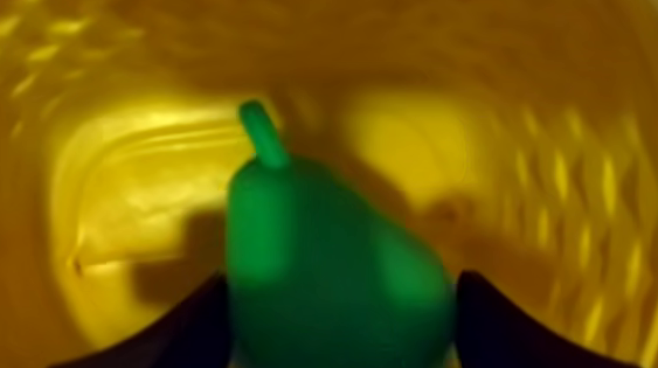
Query: What's farther from the viewpoint: pixel (588, 178) or the yellow basket at (133, 108)?
Result: yellow basket at (133, 108)
Query: Compute the depth of pixel (125, 245) in camera coordinates. Measure in centimeters. Round it.
Result: 16
Query: distance from camera to pixel (479, 233) (centimeters)? Round it.
Result: 18
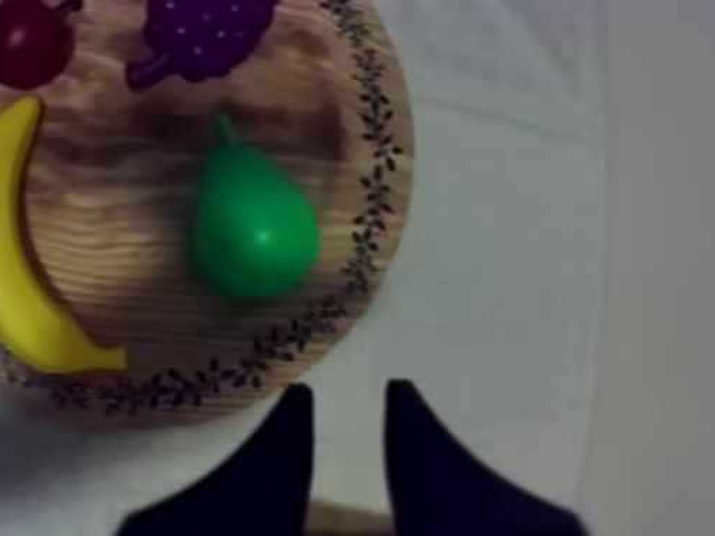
Query: What's farther from the viewpoint: the pear at (251, 235) or pixel (563, 424)?
Result: pixel (563, 424)
Query: Compute the depth of pixel (160, 205) in camera coordinates. Measure in centimeters. Round it.
Result: 28
Query: distance from camera to pixel (297, 151) (centimeters)? Round it.
Result: 30
